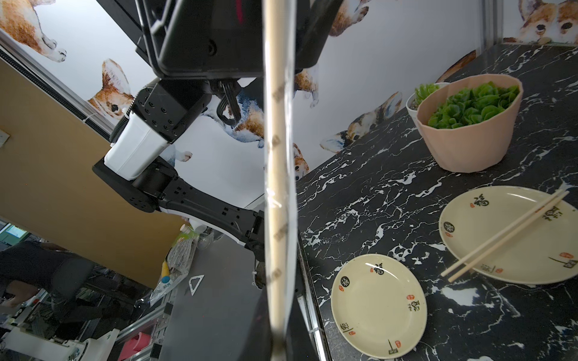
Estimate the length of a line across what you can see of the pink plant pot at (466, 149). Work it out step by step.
Physical size ≈ 15.7 cm
Edges: (458, 80), (495, 163)
Apparent size = √((495 − 458)² + (163 − 80)²) = 91 px
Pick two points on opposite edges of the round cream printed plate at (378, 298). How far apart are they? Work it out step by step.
Physical size ≈ 14.8 cm
Edges: (331, 306), (426, 306)
Apparent size = 426 − 331 = 95 px
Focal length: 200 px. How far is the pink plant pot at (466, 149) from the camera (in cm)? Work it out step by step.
Depth = focal length × physical size ÷ apparent size = 200 × 15.7 ÷ 91 = 34.5 cm
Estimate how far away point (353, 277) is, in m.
0.39
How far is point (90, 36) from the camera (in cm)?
47.0
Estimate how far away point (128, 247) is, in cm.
100.7
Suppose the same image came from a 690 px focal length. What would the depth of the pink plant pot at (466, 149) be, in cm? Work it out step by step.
Depth = focal length × physical size ÷ apparent size = 690 × 15.7 ÷ 91 = 119.0 cm
